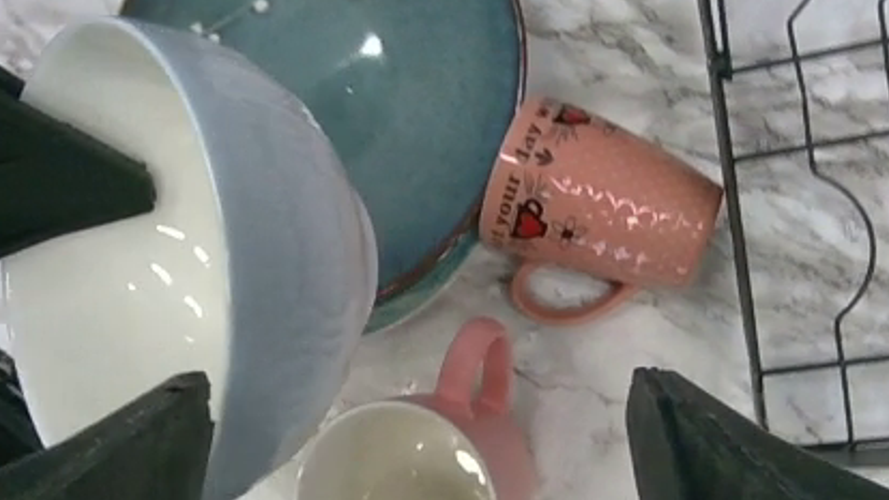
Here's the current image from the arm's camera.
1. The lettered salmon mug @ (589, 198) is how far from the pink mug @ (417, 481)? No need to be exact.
The real-world distance between the pink mug @ (417, 481) and the lettered salmon mug @ (589, 198) is approximately 167mm.
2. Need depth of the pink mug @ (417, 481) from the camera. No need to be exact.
From the lens, the pink mug @ (417, 481) is about 409mm away.
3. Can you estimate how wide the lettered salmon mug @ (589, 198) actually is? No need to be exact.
The real width of the lettered salmon mug @ (589, 198) is roughly 90mm.
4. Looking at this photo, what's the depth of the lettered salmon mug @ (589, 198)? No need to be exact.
The depth of the lettered salmon mug @ (589, 198) is 332mm.
